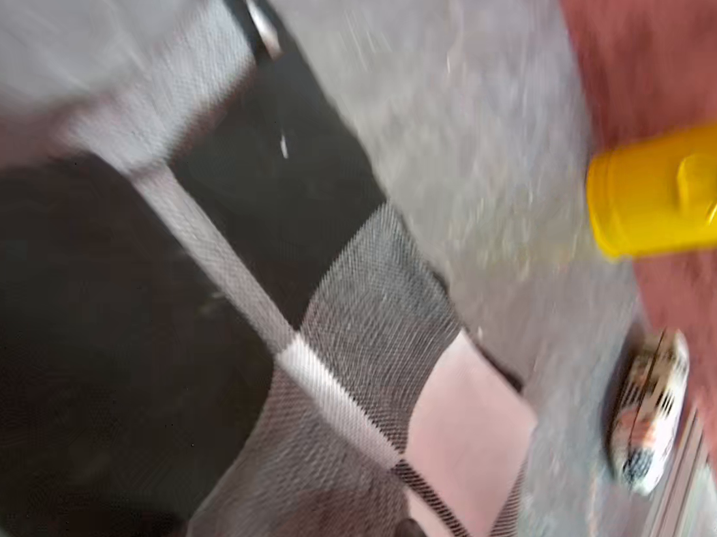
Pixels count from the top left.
(1) What's the range from the camera to pixel (108, 170)? Tell me briefly.
Solution: It's roughly 140 mm from the lens.
(2) Quick one: pixel (449, 371) or pixel (490, 350), which is farther out from the camera? Tell me briefly.
Solution: It's pixel (490, 350).
(3) Given pixel (453, 494) and pixel (556, 304), return the one closer to the camera. Tell me briefly.
Solution: The nearer one is pixel (453, 494).
(4) Find the distance between pixel (650, 483) and the camera. Tell me briefly.
Solution: I'd say 382 mm.
(5) Compute the depth of pixel (222, 78) in camera coordinates. Tell me briefly.
Solution: About 181 mm from the camera.
